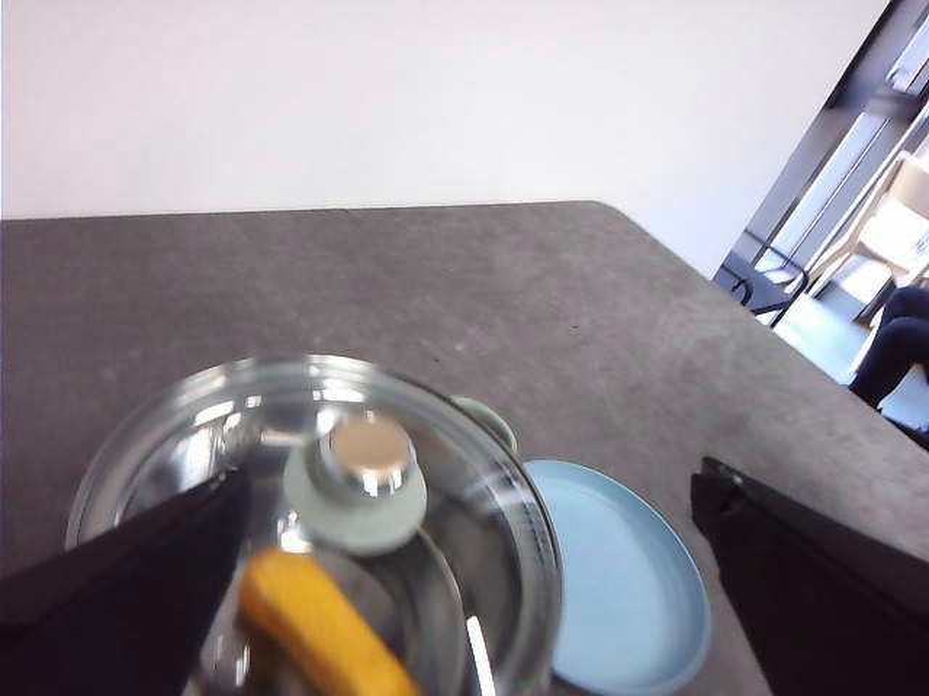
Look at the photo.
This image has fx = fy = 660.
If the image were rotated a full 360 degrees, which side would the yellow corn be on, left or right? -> left
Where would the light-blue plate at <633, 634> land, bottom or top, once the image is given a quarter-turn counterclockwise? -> top
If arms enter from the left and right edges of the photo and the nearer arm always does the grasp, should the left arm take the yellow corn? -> yes
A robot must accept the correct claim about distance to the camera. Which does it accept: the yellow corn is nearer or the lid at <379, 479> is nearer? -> the yellow corn is nearer
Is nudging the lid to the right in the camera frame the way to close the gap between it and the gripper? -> yes
